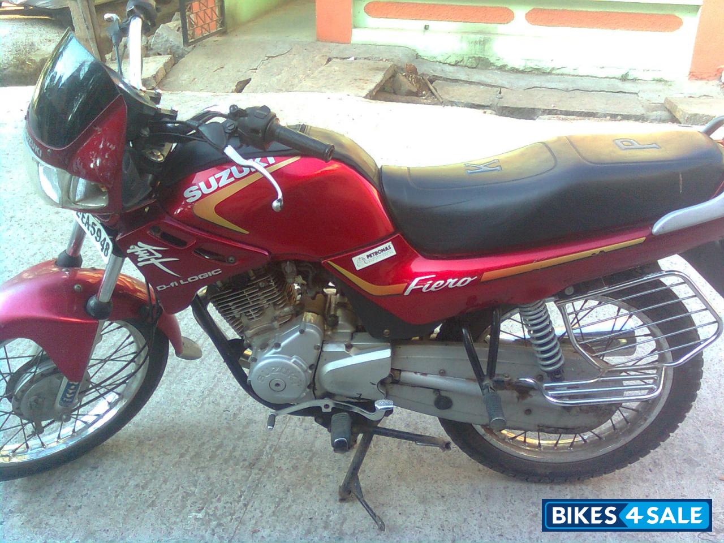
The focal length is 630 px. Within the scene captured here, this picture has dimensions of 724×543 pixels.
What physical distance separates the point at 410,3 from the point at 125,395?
5.31 metres

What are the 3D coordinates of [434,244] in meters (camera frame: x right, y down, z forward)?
(0.19, -0.07, 1.67)

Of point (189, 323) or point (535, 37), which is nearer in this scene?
point (189, 323)

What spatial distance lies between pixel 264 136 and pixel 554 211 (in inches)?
30.1

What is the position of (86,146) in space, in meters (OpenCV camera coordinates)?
(-0.64, -0.29, 1.45)

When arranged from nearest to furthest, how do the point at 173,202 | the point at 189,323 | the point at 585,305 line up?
the point at 173,202 < the point at 585,305 < the point at 189,323

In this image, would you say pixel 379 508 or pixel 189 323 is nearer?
pixel 379 508

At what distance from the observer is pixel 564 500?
2.07 m

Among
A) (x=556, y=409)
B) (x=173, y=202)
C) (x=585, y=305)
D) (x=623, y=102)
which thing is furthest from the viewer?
(x=623, y=102)

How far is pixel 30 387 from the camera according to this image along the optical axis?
81.1 inches

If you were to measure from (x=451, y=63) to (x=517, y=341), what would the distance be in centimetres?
512

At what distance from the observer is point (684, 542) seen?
1.94 meters

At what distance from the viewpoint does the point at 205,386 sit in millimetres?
2553

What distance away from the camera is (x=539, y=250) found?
5.49 feet

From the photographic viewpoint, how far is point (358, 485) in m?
2.02

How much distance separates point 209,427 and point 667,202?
1727mm

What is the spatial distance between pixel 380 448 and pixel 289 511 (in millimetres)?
405

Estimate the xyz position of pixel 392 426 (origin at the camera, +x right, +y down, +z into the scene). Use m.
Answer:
(0.11, 0.59, 2.37)

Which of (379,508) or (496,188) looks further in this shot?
(379,508)

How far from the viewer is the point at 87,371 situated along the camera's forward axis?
210 centimetres

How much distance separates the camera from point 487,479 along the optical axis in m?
2.15

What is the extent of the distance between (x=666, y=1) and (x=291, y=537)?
5913 mm

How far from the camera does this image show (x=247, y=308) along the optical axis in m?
1.79
